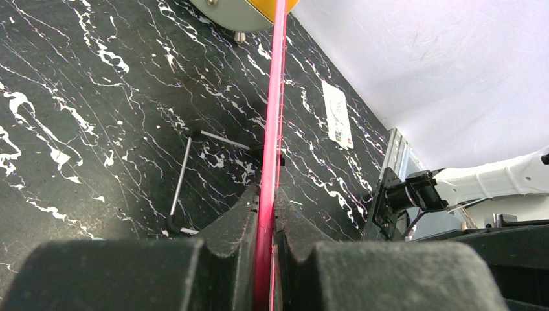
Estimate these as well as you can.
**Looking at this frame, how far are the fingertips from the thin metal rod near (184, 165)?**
10.5 in

